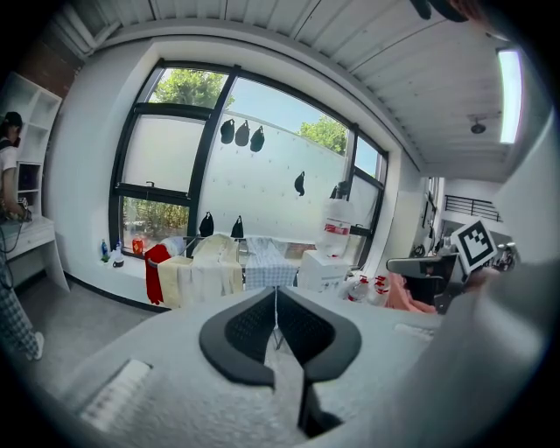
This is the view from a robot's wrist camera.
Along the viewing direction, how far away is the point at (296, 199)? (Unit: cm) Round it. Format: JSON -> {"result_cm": 148}
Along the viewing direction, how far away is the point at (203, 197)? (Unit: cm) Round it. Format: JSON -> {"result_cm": 116}
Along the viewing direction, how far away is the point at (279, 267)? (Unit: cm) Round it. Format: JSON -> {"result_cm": 60}
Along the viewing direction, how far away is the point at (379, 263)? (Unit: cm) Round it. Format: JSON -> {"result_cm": 183}
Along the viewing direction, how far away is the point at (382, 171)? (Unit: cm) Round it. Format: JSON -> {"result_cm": 189}
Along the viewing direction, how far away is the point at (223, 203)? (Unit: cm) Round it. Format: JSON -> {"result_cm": 124}
